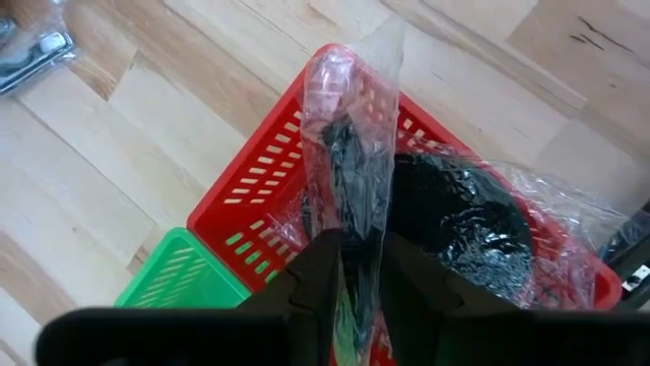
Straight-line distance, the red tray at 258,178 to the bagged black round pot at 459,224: 9.8 centimeters.
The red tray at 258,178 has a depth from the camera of 17.0 centimeters.
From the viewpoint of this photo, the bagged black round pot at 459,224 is 13.9 centimeters away.
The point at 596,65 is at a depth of 16.9 centimeters.
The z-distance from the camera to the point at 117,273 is 23.8 centimeters.
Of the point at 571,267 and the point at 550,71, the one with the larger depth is the point at 550,71.
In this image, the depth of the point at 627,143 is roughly 16.9 centimeters.
